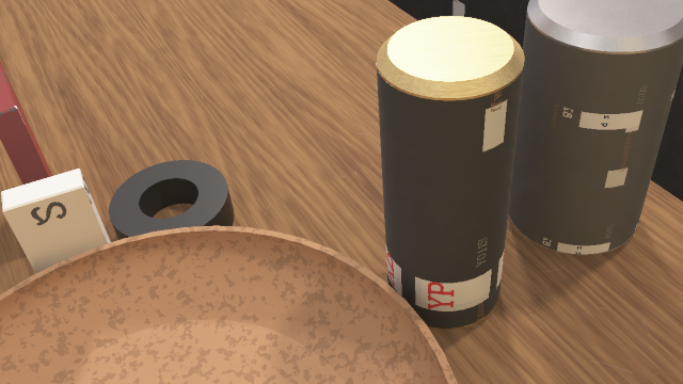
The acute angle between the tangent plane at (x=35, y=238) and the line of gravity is 0 deg.
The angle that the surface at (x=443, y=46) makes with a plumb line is 90 deg.
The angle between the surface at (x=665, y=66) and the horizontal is 90 deg.
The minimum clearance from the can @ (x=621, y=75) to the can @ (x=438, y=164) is 2.6 centimeters.
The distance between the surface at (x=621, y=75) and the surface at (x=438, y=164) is 8.6 centimeters.
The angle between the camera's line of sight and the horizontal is 42 deg.
